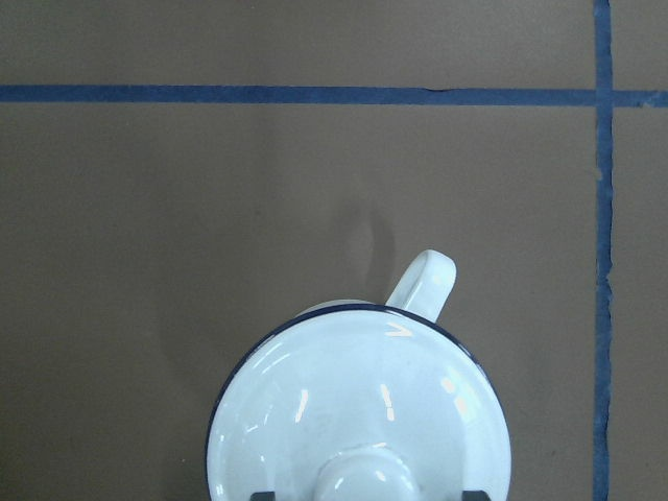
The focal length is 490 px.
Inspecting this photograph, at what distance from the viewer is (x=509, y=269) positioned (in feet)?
0.902

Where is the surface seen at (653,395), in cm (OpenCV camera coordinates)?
(18.2, 8.1, 27.6)

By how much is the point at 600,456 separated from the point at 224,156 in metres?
0.273

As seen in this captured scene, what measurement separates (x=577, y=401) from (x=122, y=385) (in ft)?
0.842

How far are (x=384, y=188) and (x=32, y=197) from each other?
0.197 m

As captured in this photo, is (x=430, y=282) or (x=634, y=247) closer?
(x=430, y=282)

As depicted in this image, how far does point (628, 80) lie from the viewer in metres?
0.277

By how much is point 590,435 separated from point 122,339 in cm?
27.0

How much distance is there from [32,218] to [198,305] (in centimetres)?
10.4

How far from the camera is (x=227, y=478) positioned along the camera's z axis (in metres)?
0.164

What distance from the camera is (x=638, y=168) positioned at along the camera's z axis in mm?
277

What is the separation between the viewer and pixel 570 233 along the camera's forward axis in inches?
10.86

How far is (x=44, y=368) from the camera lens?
0.270m

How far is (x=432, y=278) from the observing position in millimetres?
206

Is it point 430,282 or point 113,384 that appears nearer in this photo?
point 430,282

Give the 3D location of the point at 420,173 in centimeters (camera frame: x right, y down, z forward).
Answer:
(4.8, -4.5, 27.5)

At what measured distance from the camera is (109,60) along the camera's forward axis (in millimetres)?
272

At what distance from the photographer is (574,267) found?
10.86 inches

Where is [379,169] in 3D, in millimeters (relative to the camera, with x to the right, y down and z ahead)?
(25, -47, 274)

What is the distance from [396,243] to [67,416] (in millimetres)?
208

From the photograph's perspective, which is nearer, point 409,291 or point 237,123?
point 409,291
